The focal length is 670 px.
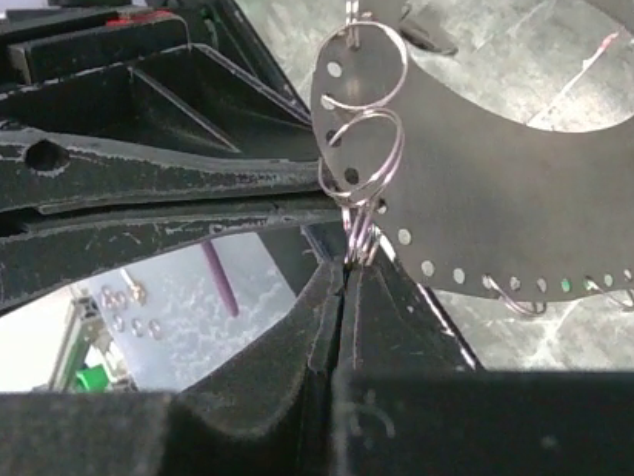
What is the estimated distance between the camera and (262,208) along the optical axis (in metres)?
0.166

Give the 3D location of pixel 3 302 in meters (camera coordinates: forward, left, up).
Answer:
(0.172, 0.076, -0.016)

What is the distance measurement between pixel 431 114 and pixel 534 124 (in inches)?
7.20

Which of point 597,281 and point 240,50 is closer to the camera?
point 597,281

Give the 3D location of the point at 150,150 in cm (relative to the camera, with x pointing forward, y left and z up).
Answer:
(16.2, 3.9, 2.1)

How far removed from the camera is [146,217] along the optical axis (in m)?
0.168

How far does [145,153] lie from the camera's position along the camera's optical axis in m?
0.161

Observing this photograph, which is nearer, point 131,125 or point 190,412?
point 190,412

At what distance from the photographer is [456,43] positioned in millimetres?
349

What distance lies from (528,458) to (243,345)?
59.1 cm

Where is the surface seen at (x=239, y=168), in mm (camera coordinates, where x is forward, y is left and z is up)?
(162, 18, 17)

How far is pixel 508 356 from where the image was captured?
14.98 inches

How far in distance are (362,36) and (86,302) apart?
788 mm

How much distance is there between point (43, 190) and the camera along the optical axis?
6.36 inches

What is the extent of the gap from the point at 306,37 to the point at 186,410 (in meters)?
0.435

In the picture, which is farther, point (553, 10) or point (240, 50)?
point (240, 50)

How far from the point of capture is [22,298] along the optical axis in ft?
0.570

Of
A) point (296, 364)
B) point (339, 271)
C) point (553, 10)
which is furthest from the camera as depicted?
point (553, 10)

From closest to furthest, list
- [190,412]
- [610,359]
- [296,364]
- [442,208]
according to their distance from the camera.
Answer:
1. [190,412]
2. [296,364]
3. [442,208]
4. [610,359]

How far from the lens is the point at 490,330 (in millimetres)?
387

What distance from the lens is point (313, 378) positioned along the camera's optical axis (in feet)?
0.267

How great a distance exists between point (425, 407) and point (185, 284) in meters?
0.653

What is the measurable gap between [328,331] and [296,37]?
15.32 inches
